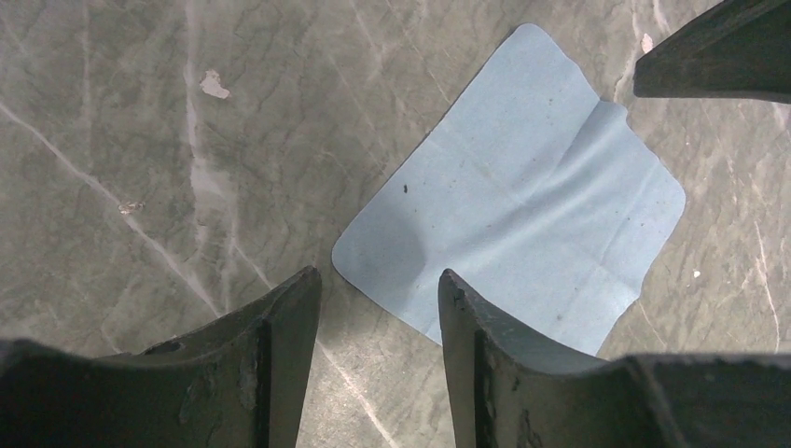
Q: Find the depth of the light blue cloth at pixel (531,201).
A: 18.0 centimeters
Q: Sideways adjustment for the light blue cloth at pixel (531,201)?
A: right by 6.7 centimeters
